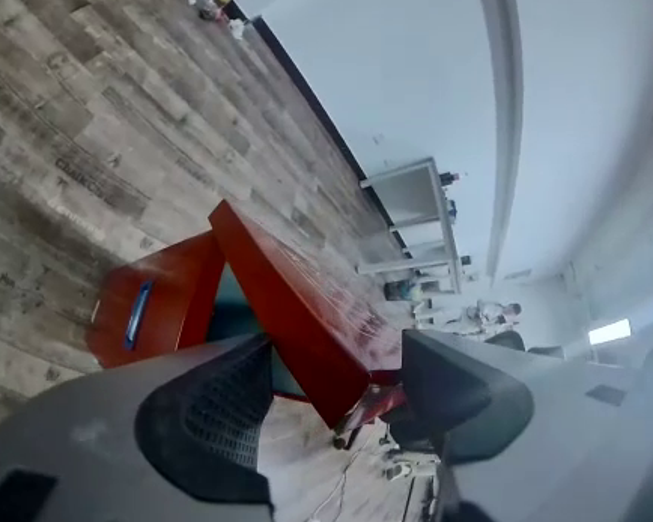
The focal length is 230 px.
The z-distance from the camera to the spot at pixel (x=282, y=50) is 106.7 centimeters.
The z-distance from the camera to the spot at pixel (x=476, y=164) is 168.6 centimeters.
Straight-line distance, the spot at pixel (x=501, y=75) to the spot at pixel (x=521, y=140): 53.1 centimeters.
Between the spot at pixel (x=498, y=149) and the spot at pixel (x=416, y=24), the one more in the foreground is the spot at pixel (x=416, y=24).
The estimated depth of the spot at pixel (x=408, y=80) from the camera is 116.4 centimeters.
The estimated depth of the spot at pixel (x=501, y=75) from the camera is 96.2 centimeters.
The distance from the camera to the spot at pixel (x=521, y=140) is 123.8 centimeters.
Measured in 3D, the distance from the spot at pixel (x=476, y=164) to the spot at pixel (x=498, y=149) is 24.3 centimeters.
